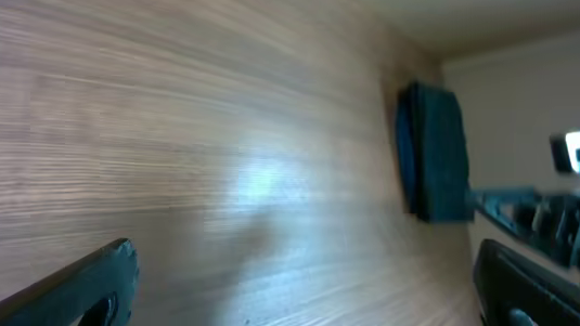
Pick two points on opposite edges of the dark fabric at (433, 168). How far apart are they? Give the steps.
Actual size: about 26.5 cm
Edge pixels: (425, 86), (439, 221)
Size in the image = sqrt((439 - 425)^2 + (221 - 86)^2) = 136 px
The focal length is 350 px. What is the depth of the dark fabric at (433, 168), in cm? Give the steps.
Distance from the camera = focal length * actual size / size in the image = 350 * 26.5 / 136 = 68.2 cm
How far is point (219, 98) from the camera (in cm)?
38.4
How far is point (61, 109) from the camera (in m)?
0.266
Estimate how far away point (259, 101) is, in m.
0.430
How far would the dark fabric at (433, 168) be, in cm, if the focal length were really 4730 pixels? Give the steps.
Distance from the camera = focal length * actual size / size in the image = 4730 * 26.5 / 136 = 921.7 cm
